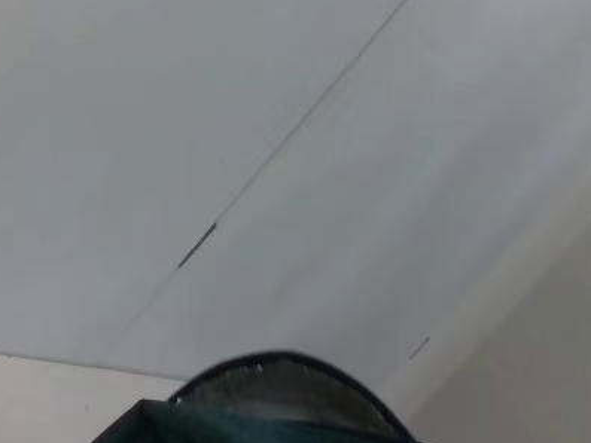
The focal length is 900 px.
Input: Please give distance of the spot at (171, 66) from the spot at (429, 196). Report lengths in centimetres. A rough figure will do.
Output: 49
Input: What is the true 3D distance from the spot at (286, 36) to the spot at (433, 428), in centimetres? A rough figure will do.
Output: 123
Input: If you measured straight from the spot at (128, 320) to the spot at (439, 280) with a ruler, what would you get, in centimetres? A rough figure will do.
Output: 60
